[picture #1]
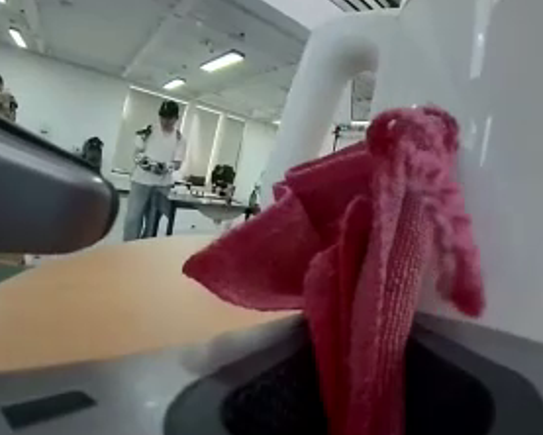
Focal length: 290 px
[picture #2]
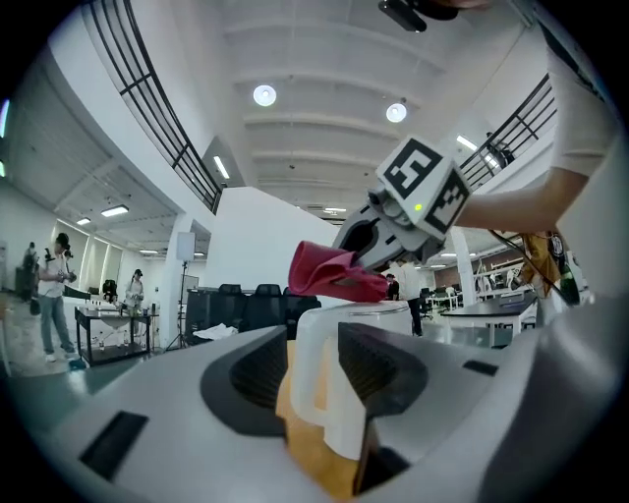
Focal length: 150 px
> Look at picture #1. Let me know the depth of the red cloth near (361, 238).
The camera is separated from the red cloth near (361, 238) by 0.081 metres.
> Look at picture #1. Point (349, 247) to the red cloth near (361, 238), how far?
The red cloth near (361, 238) lies at a distance from point (349, 247) of about 0.004 metres.
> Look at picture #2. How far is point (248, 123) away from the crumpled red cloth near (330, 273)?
Going straight from point (248, 123) to the crumpled red cloth near (330, 273) covers 5.734 metres.
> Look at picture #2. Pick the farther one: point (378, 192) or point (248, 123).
Of point (378, 192) and point (248, 123), the one farther from the camera is point (248, 123).
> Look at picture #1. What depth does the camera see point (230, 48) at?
The estimated depth of point (230, 48) from the camera is 3.691 metres.
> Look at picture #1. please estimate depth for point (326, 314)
Seen from the camera, point (326, 314) lies at a depth of 0.089 metres.
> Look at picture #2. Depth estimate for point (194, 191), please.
Point (194, 191) has a depth from the camera of 2.603 metres.
